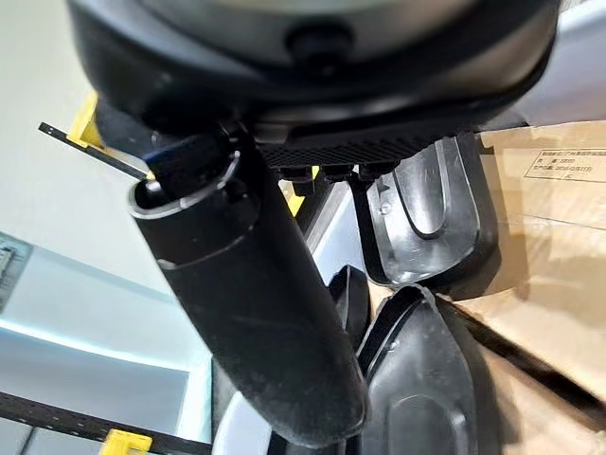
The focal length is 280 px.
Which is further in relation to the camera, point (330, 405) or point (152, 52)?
point (330, 405)

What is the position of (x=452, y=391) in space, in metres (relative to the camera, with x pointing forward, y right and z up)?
(0.212, 0.113, -0.115)

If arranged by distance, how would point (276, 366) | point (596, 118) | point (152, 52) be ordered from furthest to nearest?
point (596, 118), point (276, 366), point (152, 52)

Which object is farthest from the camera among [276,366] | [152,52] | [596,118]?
[596,118]

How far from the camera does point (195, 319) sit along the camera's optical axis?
0.205ft

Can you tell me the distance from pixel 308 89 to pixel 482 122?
0.042 meters

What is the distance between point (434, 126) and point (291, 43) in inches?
1.39

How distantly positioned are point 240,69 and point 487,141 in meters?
0.347

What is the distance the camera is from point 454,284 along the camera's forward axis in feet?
0.876

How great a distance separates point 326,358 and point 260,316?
0.025 m

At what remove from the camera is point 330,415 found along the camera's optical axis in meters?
0.081

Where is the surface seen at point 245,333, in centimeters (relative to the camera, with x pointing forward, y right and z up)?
(6.4, -1.2, -2.2)

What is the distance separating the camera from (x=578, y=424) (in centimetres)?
15.9

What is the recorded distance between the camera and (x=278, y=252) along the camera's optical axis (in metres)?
0.061

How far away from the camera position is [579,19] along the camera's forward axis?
18.4 centimetres

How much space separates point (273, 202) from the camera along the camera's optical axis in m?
0.062

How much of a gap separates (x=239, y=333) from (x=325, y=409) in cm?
3.8

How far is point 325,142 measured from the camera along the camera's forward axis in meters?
0.067

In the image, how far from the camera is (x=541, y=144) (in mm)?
262

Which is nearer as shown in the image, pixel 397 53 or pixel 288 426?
pixel 397 53

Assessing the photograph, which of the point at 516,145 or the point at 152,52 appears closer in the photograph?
the point at 152,52

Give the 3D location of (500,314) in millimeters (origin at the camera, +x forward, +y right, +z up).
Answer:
(231, 162, -63)

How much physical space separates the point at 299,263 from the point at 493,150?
323mm
